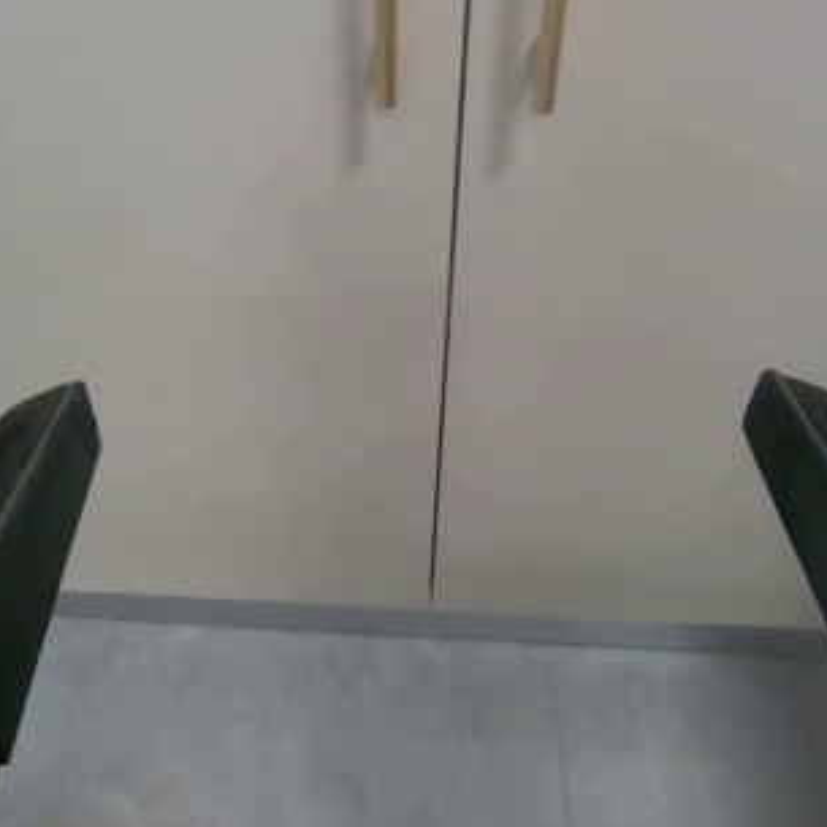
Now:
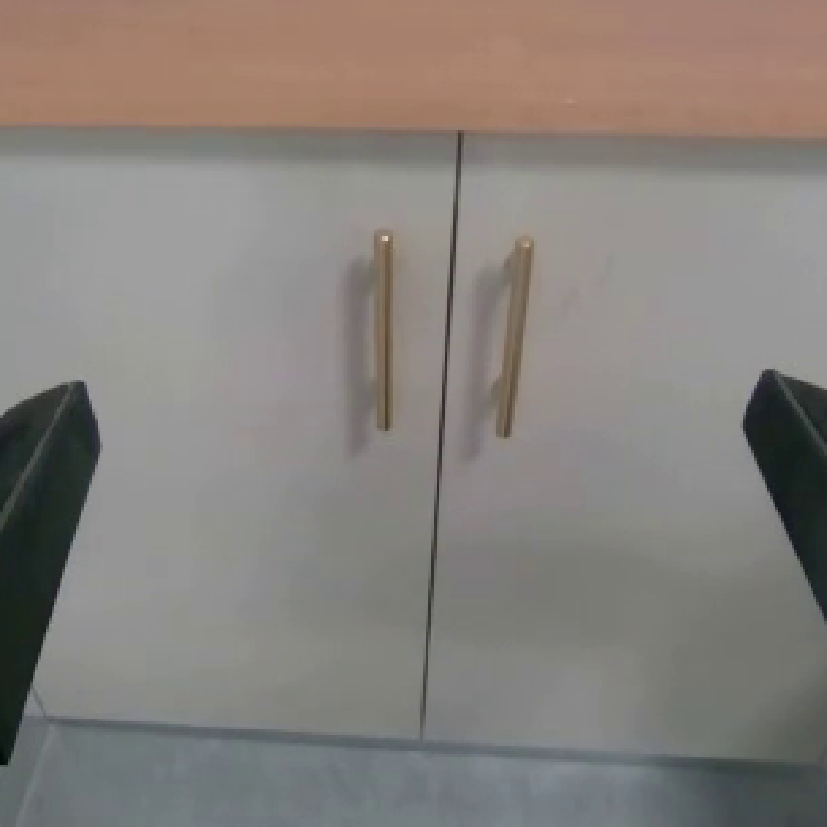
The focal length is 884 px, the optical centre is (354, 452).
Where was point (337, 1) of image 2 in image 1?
out of view
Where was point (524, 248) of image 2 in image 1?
out of view
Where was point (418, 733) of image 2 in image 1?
[428, 602]
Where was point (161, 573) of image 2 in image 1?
[114, 367]
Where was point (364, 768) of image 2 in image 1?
[363, 657]
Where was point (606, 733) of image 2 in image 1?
[650, 596]
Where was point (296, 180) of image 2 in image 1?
out of view
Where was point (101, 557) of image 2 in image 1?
[40, 344]
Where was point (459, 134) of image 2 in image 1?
out of view
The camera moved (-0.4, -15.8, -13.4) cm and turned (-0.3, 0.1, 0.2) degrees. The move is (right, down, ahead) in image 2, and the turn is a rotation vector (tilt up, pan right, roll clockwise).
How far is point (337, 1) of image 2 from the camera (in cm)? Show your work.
Same point in image 1: out of view, so can't triangulate
Estimated depth ≈ 59.4 cm
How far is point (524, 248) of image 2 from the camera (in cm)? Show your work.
Same point in image 1: out of view, so can't triangulate
Estimated depth ≈ 47.2 cm
